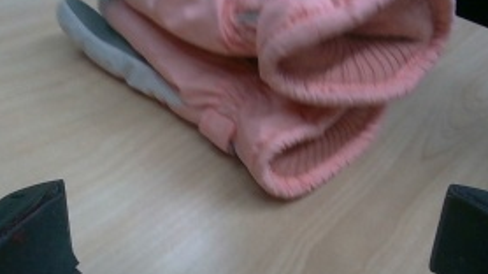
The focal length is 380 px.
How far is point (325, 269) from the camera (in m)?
0.168
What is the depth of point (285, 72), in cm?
16.7
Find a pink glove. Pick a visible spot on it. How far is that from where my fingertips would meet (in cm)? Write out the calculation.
Where the fingertips would meet: at (250, 206), depth ≈ 11.2 cm
Pink glove: at (294, 141), depth ≈ 18.1 cm
Ahead = object depth − fingertip depth = 18.1 − 11.2 = 6.9 cm
Right of the fingertips ≈ 2.7 cm
Down from the fingertips ≈ -2.7 cm
Total distance = √(ahead² + right² + down²) = √(6.9² + 2.7² + (-2.7)²) = 7.9 cm
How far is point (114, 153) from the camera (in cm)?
20.3
